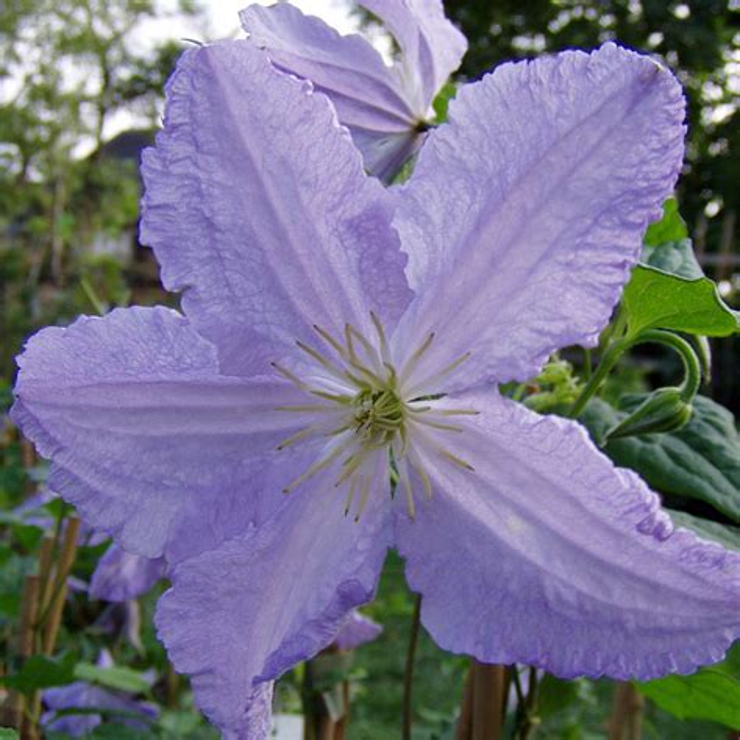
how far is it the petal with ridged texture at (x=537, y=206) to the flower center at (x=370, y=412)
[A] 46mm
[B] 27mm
[A]

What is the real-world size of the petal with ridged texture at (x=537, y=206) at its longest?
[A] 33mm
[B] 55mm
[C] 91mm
[B]

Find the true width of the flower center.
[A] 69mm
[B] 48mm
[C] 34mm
[C]

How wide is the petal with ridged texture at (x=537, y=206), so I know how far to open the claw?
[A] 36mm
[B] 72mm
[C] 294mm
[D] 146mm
[A]

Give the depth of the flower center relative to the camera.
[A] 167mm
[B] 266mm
[B]

